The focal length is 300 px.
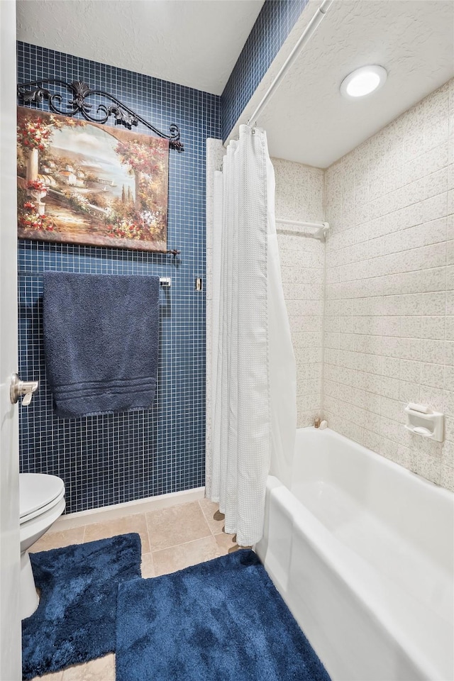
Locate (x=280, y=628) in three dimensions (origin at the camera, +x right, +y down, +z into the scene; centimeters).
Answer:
(20, 105, 111)

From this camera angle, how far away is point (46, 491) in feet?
4.26

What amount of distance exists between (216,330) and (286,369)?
0.56 meters

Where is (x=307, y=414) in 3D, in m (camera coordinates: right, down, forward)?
(0.56, 0.52, 2.12)

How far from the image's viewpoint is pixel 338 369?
200cm

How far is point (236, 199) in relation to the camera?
149 cm

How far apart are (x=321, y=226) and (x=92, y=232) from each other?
140 centimetres

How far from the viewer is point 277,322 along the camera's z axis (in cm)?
141

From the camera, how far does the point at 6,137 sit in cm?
60

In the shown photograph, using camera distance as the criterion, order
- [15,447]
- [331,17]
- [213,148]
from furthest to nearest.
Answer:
[213,148] → [331,17] → [15,447]

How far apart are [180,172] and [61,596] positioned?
86.6 inches

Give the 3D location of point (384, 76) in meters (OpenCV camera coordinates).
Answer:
(0.67, -1.12, 1.30)

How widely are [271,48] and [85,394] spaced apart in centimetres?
179

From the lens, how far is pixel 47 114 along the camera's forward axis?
155 centimetres

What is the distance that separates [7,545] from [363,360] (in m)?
1.75

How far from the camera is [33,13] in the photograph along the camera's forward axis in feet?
4.57

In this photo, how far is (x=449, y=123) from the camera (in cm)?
132

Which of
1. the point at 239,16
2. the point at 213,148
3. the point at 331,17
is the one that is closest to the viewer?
the point at 331,17

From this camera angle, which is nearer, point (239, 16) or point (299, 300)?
point (239, 16)

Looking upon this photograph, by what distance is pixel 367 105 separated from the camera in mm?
1478

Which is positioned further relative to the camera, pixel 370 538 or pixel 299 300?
pixel 299 300

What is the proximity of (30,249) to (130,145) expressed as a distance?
79cm

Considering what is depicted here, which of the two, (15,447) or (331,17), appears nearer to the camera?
(15,447)
